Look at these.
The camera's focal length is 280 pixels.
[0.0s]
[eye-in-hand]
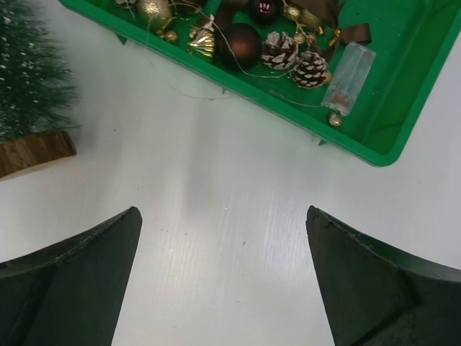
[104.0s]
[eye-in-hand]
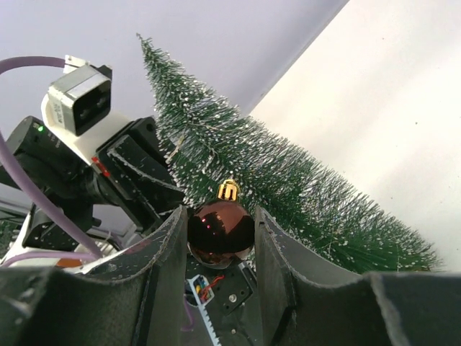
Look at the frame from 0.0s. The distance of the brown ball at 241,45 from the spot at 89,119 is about 19.0 centimeters.
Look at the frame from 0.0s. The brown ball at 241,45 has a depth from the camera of 28.6 centimeters.
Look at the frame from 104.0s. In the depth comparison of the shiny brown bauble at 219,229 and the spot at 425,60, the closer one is the shiny brown bauble at 219,229.
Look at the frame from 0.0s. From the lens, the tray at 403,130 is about 27.4 centimeters away.
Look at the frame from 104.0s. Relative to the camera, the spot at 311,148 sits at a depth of 53.9 centimeters.
